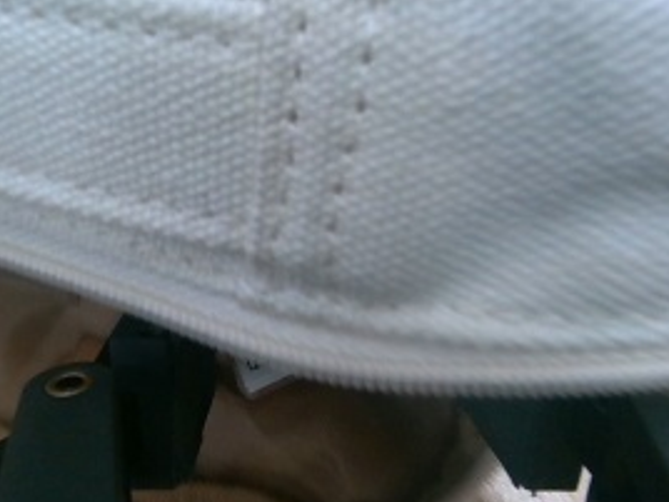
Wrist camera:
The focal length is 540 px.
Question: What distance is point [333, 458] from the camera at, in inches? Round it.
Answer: 3 in

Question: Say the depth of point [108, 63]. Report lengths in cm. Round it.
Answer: 5 cm

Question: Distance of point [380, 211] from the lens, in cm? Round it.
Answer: 5 cm

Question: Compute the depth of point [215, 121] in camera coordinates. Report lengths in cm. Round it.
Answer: 6 cm

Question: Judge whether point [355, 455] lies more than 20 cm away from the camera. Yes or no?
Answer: no

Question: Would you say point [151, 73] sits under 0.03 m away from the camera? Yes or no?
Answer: no

